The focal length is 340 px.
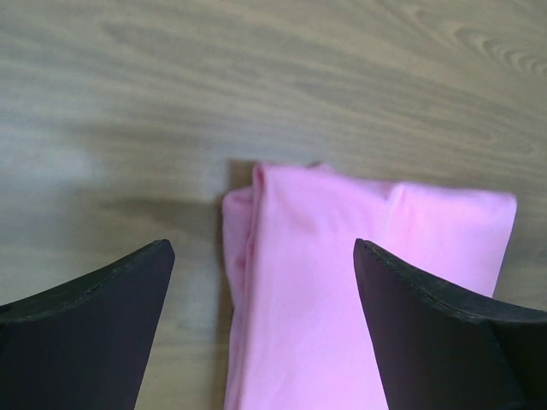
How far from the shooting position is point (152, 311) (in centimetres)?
12.8

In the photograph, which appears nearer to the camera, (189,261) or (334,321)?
(189,261)

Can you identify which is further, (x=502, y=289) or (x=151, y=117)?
(x=502, y=289)

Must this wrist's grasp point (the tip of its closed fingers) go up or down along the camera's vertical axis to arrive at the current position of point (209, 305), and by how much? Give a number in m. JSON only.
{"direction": "down", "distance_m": 0.046}

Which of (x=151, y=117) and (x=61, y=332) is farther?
(x=151, y=117)

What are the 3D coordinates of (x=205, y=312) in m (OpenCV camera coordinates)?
(-0.046, 0.067, 0.217)

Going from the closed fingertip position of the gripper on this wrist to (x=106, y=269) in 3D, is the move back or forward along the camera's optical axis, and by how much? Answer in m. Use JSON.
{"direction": "back", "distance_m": 0.044}

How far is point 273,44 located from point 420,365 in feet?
0.639

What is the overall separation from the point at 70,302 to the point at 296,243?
15.0cm

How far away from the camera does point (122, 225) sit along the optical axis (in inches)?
7.47

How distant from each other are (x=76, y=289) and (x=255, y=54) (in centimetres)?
17.1

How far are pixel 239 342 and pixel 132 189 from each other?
0.124 meters

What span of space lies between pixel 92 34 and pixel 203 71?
0.192ft

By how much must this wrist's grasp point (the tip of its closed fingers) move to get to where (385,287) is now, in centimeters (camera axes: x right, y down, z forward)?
(4.2, 1.0, -3.9)

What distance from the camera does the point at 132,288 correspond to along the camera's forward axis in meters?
0.110

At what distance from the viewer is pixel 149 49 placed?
7.19 inches

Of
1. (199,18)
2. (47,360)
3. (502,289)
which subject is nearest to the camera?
(47,360)

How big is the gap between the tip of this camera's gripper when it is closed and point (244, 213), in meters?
0.067

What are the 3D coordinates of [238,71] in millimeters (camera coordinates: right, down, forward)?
(-23, -85, 204)

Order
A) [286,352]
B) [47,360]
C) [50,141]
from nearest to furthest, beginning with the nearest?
[47,360]
[50,141]
[286,352]

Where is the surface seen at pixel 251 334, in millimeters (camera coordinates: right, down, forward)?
(-16, 82, 221)

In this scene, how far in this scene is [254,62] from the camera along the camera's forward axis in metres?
0.207

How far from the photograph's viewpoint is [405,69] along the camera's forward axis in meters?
0.254

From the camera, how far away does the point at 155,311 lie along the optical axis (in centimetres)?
13.1

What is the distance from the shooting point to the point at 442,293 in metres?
0.085

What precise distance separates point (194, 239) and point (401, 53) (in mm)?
204

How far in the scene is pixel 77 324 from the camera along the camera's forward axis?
8.0cm
